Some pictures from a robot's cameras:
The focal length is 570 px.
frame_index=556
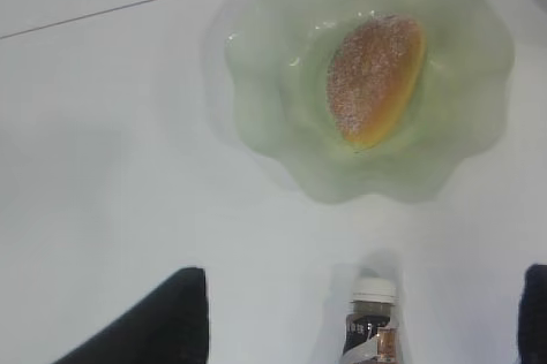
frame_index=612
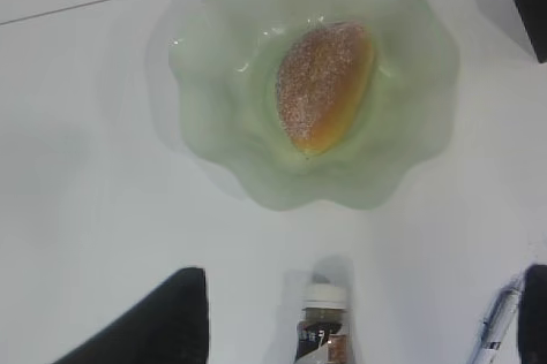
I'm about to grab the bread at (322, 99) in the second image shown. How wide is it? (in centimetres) About 6.8 centimeters.
